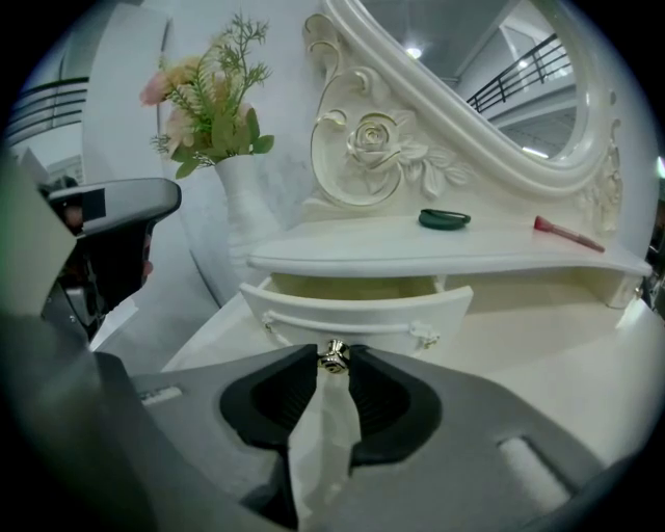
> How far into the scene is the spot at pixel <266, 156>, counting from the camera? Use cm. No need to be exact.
approx. 23 centimetres
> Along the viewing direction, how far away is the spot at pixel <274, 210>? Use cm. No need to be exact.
approx. 28 centimetres
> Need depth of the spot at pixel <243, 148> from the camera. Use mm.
approx. 153 millimetres
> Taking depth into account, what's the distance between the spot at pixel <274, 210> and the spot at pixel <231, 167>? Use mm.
approx. 125 millimetres
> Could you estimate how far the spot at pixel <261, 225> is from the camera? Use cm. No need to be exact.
approx. 19 centimetres
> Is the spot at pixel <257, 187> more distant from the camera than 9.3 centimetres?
yes
